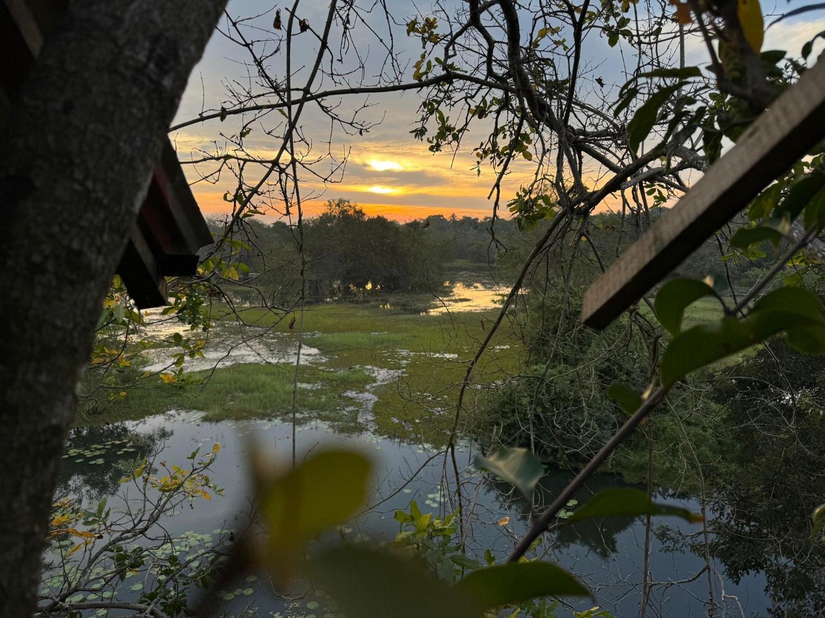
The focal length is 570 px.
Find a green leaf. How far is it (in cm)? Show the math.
Location: (627, 506)
Edges: (577, 508), (699, 515)
Size in the image = sqrt((699 - 577)**2 + (515 - 508)**2) = 122 px
Actual size ~ 9.0 cm
Depth = focal length * actual size / size in the image = 570 * 9.0 / 122 = 42.0 cm
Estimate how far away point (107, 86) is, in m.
0.43
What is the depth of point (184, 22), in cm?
44.1
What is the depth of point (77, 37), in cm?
42.8
